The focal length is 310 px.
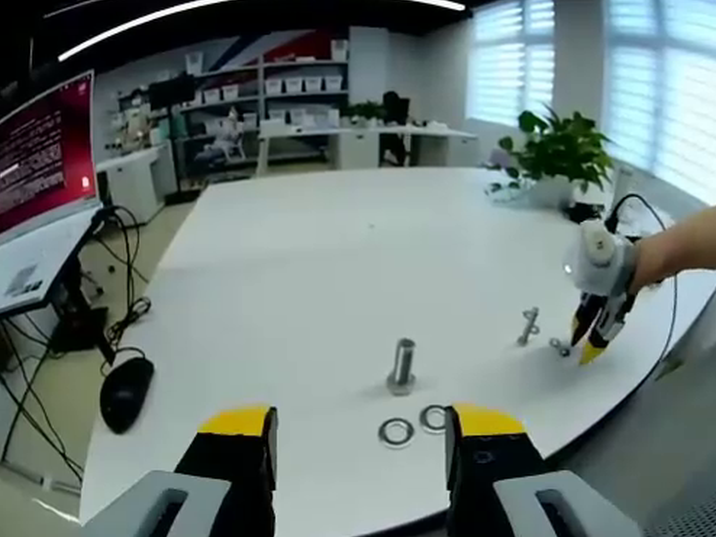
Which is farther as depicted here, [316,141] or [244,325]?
[316,141]

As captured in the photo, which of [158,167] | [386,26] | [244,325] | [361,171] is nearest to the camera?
[244,325]

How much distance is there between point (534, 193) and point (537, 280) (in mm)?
560

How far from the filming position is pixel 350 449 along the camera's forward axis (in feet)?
0.873

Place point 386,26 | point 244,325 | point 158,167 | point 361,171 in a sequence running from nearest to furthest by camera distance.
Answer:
point 244,325 → point 361,171 → point 158,167 → point 386,26

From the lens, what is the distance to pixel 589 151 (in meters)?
0.741

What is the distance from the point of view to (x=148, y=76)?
3896 millimetres

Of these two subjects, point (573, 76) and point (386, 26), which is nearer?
point (573, 76)

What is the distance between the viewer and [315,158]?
190.79 inches

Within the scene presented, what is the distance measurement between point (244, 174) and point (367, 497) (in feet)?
14.299

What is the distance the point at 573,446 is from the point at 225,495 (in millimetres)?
373

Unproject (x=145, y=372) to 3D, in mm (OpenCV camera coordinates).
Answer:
(-276, 134, 312)

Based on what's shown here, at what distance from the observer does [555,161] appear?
31.74 inches

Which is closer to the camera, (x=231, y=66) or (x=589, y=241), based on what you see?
(x=589, y=241)

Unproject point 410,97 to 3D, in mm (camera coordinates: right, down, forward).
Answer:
(1016, -3253, 5174)

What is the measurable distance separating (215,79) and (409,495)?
19.914 ft

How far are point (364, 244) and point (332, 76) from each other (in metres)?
5.409

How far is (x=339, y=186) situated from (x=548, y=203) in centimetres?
74.9

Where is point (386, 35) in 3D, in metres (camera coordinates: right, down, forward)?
(0.545, -4.397, 4.573)

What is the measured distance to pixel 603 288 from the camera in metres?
0.254

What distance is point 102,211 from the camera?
379 mm

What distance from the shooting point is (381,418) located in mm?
297

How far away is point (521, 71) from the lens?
2.674 meters
